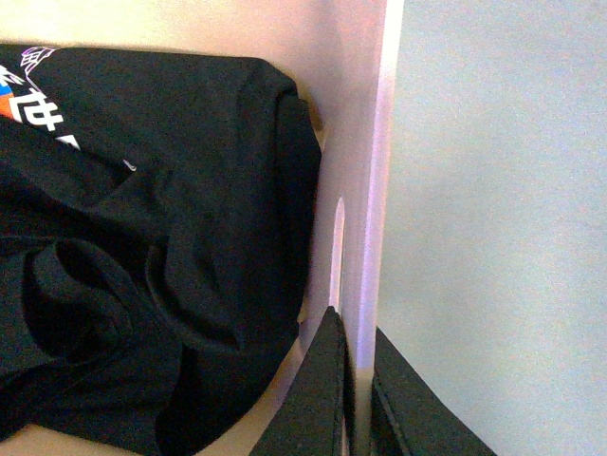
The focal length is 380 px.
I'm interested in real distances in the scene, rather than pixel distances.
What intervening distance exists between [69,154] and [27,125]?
32 mm

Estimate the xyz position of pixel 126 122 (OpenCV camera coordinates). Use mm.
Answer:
(-105, -65, 221)

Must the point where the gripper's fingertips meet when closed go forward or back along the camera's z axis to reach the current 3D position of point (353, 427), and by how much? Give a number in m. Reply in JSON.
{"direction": "back", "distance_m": 0.023}

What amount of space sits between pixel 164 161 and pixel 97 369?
0.474 feet

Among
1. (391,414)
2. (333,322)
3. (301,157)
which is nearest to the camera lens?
(391,414)

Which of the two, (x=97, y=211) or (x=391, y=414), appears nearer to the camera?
(x=391, y=414)

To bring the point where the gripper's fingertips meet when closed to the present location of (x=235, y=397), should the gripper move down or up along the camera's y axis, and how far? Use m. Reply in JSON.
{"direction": "down", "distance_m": 0.082}

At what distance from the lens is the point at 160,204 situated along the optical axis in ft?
0.757

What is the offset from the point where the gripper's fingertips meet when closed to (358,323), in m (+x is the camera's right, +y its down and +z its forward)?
(0.003, -0.004, -0.022)

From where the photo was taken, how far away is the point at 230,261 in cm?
19.0

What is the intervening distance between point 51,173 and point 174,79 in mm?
101

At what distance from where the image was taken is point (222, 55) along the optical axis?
20.9 cm

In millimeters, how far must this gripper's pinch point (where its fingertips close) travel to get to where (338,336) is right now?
17

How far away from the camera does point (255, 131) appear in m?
0.197

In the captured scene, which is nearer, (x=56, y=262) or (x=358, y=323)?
(x=358, y=323)

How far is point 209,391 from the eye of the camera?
24.1 centimetres

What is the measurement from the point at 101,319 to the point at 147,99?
0.469 feet

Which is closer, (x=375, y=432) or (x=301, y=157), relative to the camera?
(x=375, y=432)

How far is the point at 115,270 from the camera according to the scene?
234 millimetres

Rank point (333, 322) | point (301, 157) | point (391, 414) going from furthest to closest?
1. point (301, 157)
2. point (333, 322)
3. point (391, 414)

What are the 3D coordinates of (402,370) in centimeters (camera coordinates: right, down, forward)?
(1.9, 2.7, 7.4)

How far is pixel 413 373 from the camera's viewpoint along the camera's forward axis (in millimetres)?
74

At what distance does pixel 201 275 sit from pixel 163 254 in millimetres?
43

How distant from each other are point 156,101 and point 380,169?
0.184 meters

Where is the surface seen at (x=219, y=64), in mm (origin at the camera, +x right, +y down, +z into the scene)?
(-47, -93, 208)

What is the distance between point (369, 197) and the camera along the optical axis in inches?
2.95

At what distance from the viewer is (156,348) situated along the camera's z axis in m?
0.245
